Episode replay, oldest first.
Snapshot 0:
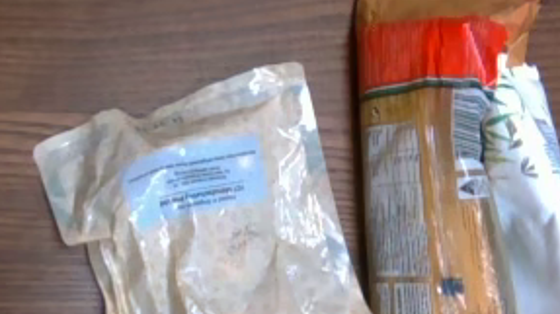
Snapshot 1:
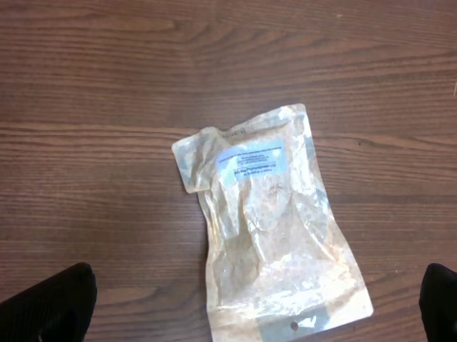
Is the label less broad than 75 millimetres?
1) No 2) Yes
2

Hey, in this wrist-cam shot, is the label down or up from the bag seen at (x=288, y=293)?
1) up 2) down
1

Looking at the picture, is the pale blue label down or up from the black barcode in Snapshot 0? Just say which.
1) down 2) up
1

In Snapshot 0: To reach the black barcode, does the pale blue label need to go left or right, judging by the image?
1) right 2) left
1

